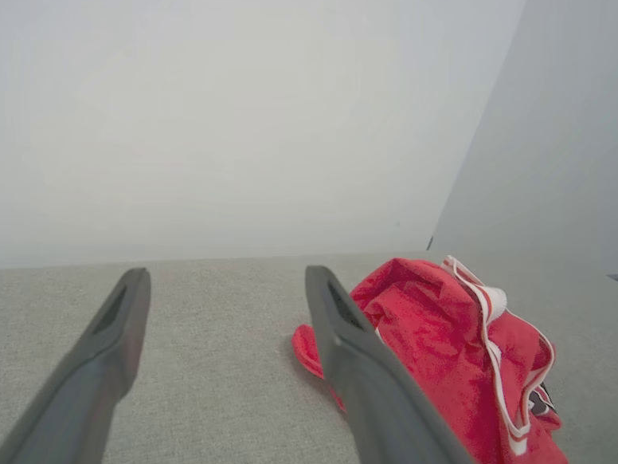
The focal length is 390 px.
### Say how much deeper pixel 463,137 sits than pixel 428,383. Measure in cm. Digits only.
52.0

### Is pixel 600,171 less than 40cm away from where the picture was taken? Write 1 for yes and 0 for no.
0

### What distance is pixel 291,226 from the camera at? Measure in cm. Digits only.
74.6

